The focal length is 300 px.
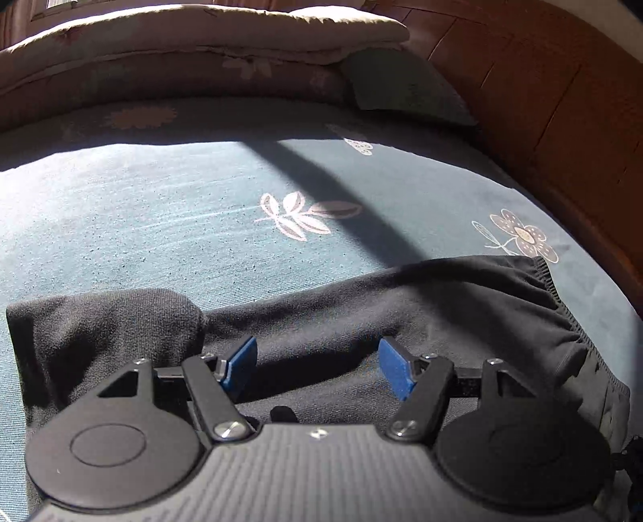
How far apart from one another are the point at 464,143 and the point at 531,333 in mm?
707

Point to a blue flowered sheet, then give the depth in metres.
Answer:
(181,225), 0.251 metres

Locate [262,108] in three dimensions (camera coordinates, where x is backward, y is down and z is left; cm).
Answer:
(-53.4, -33.4, 11.7)

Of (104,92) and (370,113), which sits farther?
(370,113)

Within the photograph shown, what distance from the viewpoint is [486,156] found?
751 mm

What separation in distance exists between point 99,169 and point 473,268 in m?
0.454

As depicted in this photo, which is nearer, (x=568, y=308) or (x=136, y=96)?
(x=568, y=308)

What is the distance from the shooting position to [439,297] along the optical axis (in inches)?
10.44

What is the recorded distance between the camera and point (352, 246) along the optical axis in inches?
11.37

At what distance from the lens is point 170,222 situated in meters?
0.251

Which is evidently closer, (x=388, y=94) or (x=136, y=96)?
(x=136, y=96)

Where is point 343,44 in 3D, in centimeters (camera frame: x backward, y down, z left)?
(-63.3, -61.5, -6.2)

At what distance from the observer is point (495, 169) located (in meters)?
0.684

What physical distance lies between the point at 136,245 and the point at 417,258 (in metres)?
0.272

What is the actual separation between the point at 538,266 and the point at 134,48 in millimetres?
837

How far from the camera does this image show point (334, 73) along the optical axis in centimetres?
66.1

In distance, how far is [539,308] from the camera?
0.931 feet

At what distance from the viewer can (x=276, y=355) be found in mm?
182
